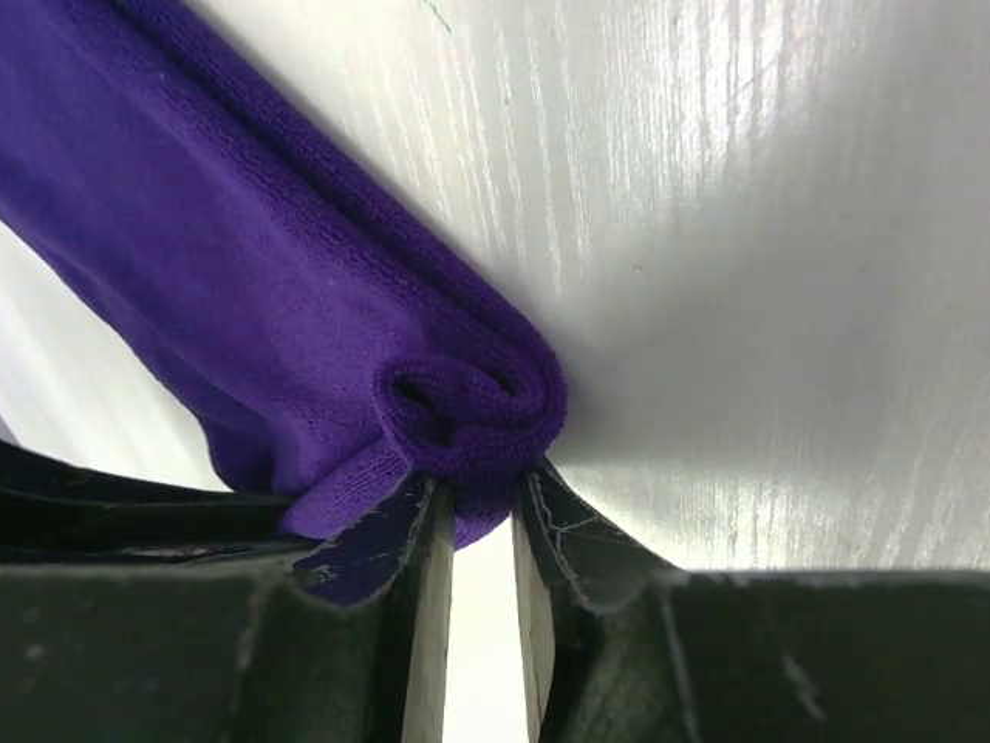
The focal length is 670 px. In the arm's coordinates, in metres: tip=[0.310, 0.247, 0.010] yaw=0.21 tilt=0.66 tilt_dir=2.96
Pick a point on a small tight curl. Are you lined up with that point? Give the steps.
Small tight curl: pixel (472, 406)
Where the gripper would land if lowered vertically: (500, 432)
Offset right in the image ≈ 0.001 m
Offset up in the image ≈ 0.016 m
Image right, in the arm's axes = (cos(yaw), sin(yaw)) = (cos(0.21), sin(0.21)) = (0.978, 0.208)
Image up, in the arm's axes = (-sin(yaw), cos(yaw)) = (-0.208, 0.978)
Move = offset right × image right + offset up × image up = 0.001 × (0.978, 0.208) + 0.016 × (-0.208, 0.978) = (-0.002, 0.016) m
New position = tip + move = (0.310, 0.247) + (-0.002, 0.016) = (0.308, 0.263) m
Length of the move = √((-0.002)² + 0.016²) = 0.016 m
Lined up (within 0.02 m)? 0.016 < 0.02, so yes
